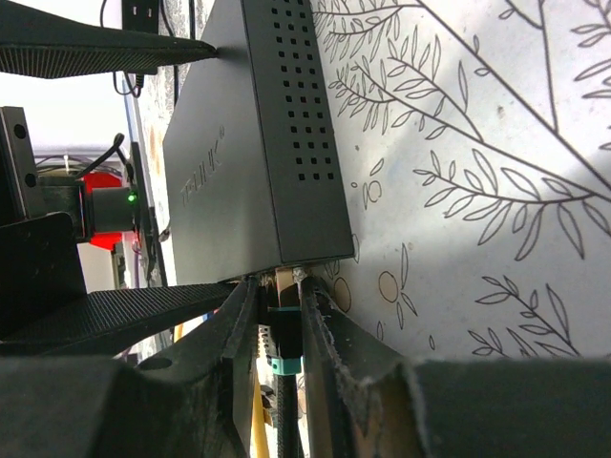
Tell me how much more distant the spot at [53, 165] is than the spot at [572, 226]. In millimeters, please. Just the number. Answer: 744
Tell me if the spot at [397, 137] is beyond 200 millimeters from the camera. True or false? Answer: False.
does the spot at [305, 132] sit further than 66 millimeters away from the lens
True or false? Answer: True.
